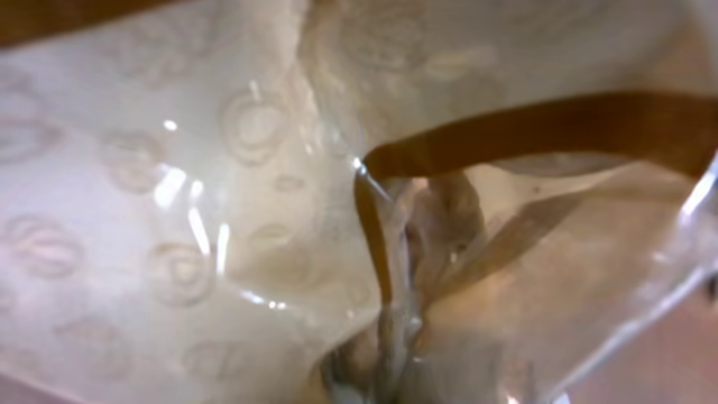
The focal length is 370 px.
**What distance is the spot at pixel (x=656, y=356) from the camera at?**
The distance between the lens and the spot at pixel (x=656, y=356) is 42.3 centimeters.

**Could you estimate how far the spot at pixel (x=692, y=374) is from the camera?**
The distance between the lens and the spot at pixel (x=692, y=374) is 44.3 centimeters.

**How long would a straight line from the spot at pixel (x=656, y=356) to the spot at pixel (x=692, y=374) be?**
The distance of the spot at pixel (x=656, y=356) from the spot at pixel (x=692, y=374) is about 7.0 centimeters.

